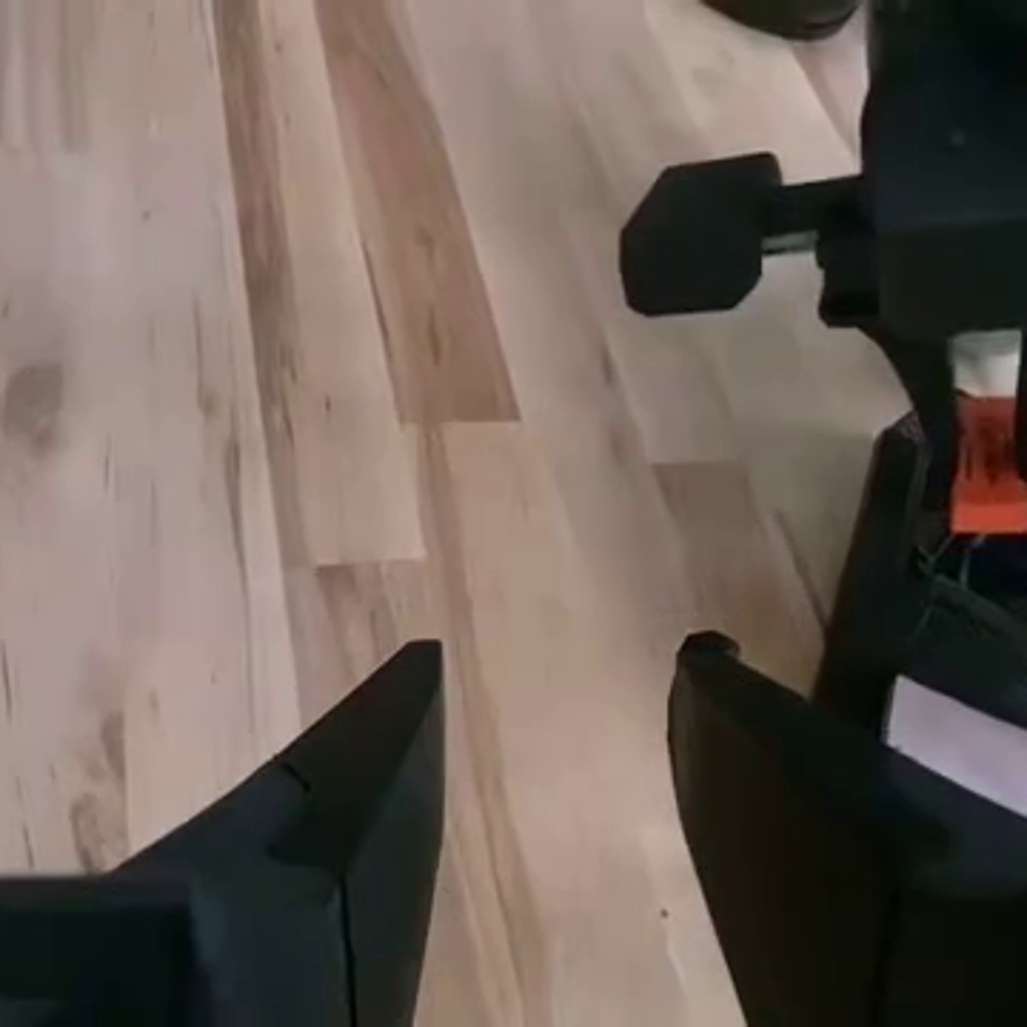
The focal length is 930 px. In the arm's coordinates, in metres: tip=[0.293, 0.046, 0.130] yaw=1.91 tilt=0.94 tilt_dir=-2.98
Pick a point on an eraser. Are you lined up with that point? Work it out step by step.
Eraser: pixel (991, 477)
Where the gripper would land if lowered straight down: (387, 894)
Offset right in the image ≈ 0.179 m
Offset up in the image ≈ 0.125 m
Image right, in the arm's axes = (cos(yaw), sin(yaw)) = (cos(1.91), sin(1.91)) = (-0.333, 0.943)
Image up, in the arm's axes = (-sin(yaw), cos(yaw)) = (-0.943, -0.333)
Move = offset right × image right + offset up × image up = 0.179 × (-0.333, 0.943) + 0.125 × (-0.943, -0.333) = (-0.177, 0.127) m
Target = tip + move = (0.293, 0.046) + (-0.177, 0.127) = (0.116, 0.173) m
Length of the move = √((-0.177)² + 0.127²) = 0.218 m
Lined up (within 0.02 m)? 0.218 ≥ 0.02, so no
